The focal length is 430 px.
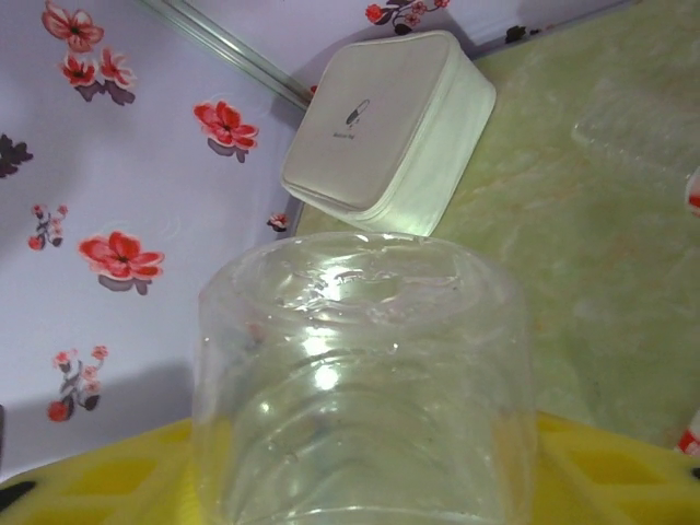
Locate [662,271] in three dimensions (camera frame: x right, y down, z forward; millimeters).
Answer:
(238, 7, 324)

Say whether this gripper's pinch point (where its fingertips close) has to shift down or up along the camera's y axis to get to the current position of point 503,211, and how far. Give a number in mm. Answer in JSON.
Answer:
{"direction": "up", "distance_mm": 90}

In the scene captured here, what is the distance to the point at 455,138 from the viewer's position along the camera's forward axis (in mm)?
471

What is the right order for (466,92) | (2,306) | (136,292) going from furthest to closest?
(136,292) > (2,306) > (466,92)

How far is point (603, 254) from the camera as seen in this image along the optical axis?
0.360 m

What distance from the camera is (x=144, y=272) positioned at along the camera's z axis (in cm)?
65.9

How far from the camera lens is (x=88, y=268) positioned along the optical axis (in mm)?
610

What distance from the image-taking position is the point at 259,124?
764 mm

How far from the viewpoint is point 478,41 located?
0.547 metres

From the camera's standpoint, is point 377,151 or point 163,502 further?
point 377,151

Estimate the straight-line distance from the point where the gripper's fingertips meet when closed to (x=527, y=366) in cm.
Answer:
31.7

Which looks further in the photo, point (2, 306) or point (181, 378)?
point (181, 378)

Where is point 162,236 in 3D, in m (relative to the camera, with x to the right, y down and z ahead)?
(-0.302, -0.042, 0.672)

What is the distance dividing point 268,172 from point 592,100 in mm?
538

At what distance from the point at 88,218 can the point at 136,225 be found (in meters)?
0.064

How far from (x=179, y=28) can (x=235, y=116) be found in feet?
0.497

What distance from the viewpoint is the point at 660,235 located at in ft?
1.092

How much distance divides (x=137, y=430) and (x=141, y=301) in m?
0.206

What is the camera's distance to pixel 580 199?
0.389m

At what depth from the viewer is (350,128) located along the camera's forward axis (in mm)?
532

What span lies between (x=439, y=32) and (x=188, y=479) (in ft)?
1.643

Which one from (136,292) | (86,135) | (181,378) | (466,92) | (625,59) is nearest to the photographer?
(625,59)

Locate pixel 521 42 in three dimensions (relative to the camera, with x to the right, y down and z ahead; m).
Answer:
(0.202, -0.266, 0.507)

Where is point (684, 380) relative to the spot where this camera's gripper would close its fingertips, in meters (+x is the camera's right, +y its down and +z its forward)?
(0.230, 0.045, 0.203)

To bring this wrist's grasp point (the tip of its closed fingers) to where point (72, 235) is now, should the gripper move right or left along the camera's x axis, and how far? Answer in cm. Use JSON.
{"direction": "left", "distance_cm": 39.7}

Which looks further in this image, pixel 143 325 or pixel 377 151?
pixel 143 325

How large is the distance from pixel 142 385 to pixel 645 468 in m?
0.729
